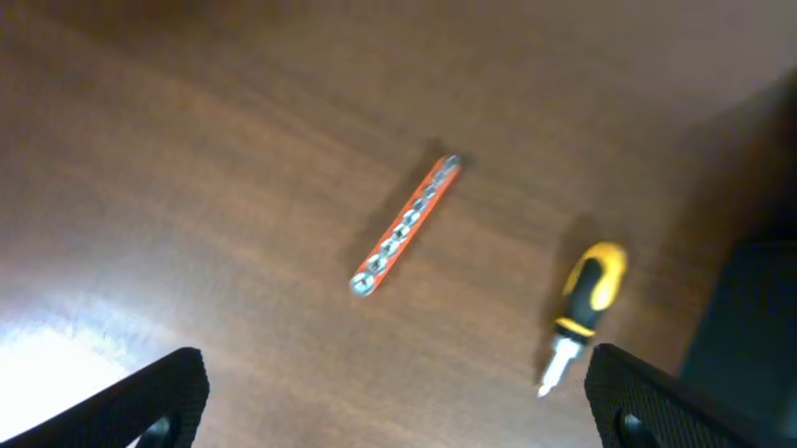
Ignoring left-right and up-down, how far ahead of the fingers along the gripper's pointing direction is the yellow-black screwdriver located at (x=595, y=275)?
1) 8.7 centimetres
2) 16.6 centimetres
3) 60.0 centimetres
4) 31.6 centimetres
2) 16.6 centimetres
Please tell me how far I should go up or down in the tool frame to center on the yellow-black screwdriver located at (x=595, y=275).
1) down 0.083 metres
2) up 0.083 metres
1) down 0.083 metres
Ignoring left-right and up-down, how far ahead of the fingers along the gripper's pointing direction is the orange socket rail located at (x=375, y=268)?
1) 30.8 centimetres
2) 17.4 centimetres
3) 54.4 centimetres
2) 17.4 centimetres
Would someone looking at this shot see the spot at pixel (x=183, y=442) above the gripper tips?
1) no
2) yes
1) no
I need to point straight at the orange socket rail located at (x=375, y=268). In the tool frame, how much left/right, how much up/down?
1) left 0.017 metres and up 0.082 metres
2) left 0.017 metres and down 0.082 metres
2) left 0.017 metres and down 0.082 metres
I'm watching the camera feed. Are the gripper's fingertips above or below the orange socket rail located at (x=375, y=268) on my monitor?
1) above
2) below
2) below
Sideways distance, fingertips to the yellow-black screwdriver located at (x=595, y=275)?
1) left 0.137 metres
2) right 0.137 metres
2) right 0.137 metres
